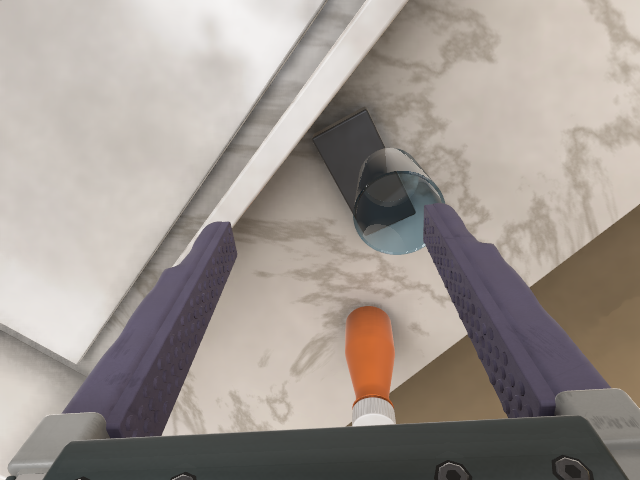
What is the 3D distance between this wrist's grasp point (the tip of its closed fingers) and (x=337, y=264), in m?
0.23

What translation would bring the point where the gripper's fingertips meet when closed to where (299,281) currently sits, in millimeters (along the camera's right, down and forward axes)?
(-24, 47, 237)

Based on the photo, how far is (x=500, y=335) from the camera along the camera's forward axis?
0.09 m

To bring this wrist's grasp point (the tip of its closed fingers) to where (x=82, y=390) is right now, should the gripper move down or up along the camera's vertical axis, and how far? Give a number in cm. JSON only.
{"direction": "down", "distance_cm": 3.7}

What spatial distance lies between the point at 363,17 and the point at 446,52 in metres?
0.15

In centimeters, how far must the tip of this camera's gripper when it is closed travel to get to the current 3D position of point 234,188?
8.0

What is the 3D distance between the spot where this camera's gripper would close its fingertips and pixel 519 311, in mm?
88

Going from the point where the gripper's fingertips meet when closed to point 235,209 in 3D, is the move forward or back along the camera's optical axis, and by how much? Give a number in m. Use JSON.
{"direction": "forward", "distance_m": 0.062}

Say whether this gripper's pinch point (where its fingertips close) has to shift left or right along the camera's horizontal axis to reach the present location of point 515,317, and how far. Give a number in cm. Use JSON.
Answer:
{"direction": "right", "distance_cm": 4.3}

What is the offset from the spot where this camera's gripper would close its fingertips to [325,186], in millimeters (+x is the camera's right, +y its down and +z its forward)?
(2, -44, 188)

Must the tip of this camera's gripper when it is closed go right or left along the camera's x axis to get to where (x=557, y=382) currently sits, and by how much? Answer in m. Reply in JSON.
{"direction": "right", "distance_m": 0.042}

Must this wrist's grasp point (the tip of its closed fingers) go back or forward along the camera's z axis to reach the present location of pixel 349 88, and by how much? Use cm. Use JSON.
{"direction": "forward", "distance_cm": 14.9}

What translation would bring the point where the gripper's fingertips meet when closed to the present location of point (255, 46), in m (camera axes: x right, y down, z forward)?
(-0.052, -0.142, 0.129)

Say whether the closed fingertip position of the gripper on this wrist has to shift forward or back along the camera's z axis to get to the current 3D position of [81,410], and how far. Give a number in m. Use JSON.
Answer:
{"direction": "back", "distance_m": 0.087}

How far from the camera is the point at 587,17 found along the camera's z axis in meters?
0.28

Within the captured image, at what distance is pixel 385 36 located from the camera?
0.30m

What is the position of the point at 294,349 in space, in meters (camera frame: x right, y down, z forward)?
(-0.029, 0.124, 0.447)

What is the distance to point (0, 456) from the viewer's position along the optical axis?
15.17 inches

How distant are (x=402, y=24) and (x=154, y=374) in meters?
0.30

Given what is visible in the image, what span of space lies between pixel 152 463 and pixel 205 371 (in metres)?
0.45
